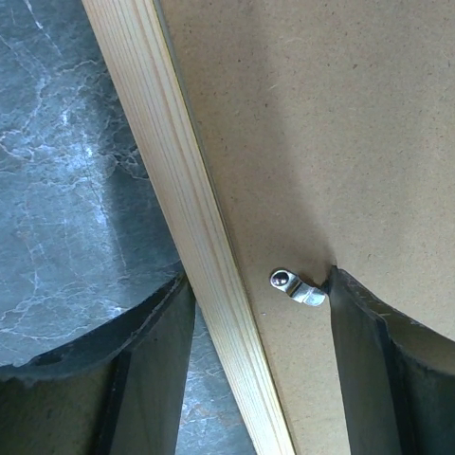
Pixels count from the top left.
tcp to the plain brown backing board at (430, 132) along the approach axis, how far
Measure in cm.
3.1
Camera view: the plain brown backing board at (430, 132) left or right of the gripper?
right
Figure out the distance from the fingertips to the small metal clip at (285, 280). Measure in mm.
9
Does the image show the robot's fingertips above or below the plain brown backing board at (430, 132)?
below
